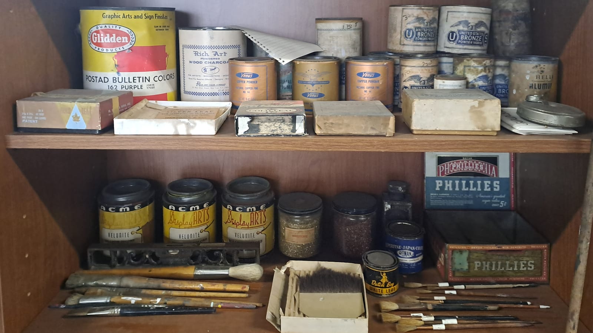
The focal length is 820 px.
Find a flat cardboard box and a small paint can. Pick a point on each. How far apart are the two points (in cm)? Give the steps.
Flat cardboard box: pixel (172, 118), depth ≈ 86.3 cm
Small paint can: pixel (130, 51), depth ≈ 92.9 cm
Offset across the image ≈ 10.0 cm
Depth offset = 92.9 − 86.3 = 6.6 cm
Total distance = √(offset across the image² + depth offset²) = √(10.0² + 6.6²) = 12.0 cm
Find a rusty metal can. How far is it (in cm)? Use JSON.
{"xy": [340, 41], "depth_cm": 97.8}
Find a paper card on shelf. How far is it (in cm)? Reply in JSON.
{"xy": [280, 46], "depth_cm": 97.4}
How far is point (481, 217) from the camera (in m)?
1.065
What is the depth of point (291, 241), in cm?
102.8
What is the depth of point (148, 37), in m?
0.935
